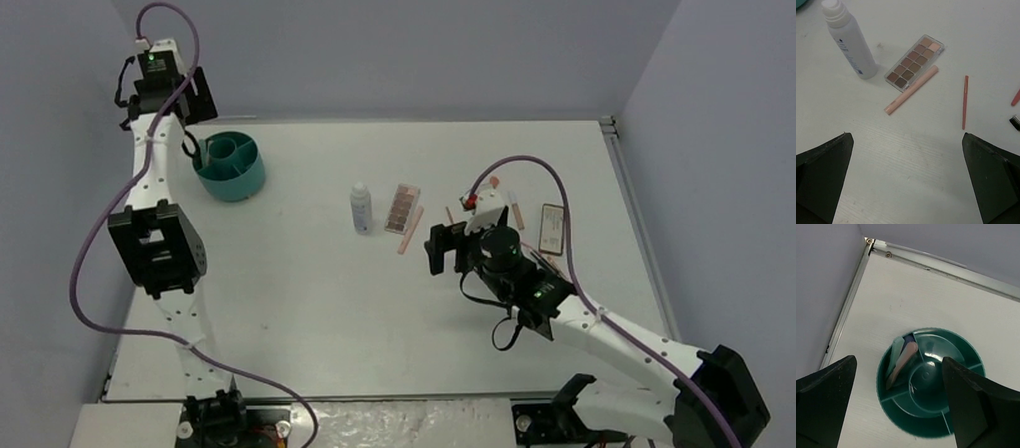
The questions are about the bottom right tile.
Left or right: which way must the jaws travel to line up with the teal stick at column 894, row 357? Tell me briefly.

Confirmed: left.

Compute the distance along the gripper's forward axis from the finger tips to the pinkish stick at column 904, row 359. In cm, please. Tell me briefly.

Roughly 5.8 centimetres ahead of the tips.

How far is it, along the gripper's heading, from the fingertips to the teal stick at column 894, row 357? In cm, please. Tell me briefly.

6.2 centimetres from the fingertips.

